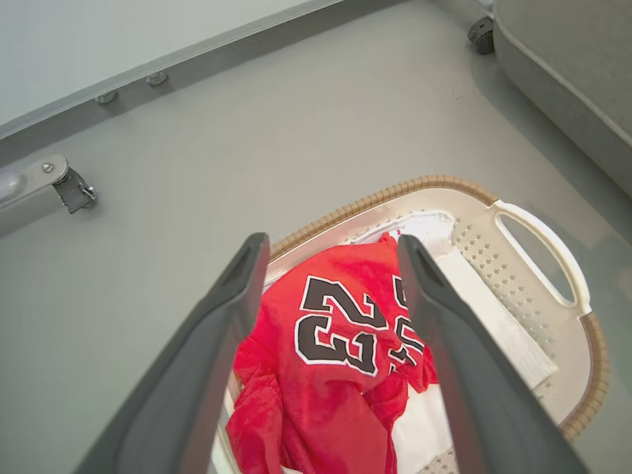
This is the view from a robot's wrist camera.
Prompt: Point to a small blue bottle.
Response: I don't see the small blue bottle anywhere in the frame.

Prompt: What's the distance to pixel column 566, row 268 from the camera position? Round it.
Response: 0.25 meters.

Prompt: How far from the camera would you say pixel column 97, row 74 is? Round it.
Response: 0.46 meters.

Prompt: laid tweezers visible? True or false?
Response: False.

